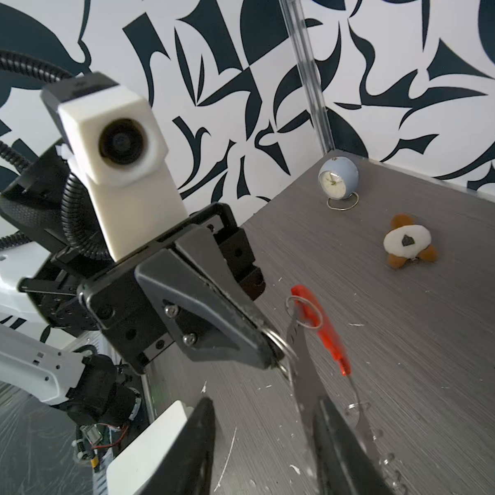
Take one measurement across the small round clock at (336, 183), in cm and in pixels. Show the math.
Real size ≈ 8.7 cm
Endpoints: (319, 183), (357, 183)
Size in pixels = 357 − 319 = 38 px
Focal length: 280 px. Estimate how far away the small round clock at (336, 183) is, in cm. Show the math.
Distance from the camera = focal length × real size / size in pixels = 280 × 8.7 / 38 = 64.1 cm
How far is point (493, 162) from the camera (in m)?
0.51
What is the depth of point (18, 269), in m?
0.26
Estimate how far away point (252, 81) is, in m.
0.70
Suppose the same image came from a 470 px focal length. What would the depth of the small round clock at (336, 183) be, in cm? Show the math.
Distance from the camera = focal length × real size / size in pixels = 470 × 8.7 / 38 = 107.6 cm
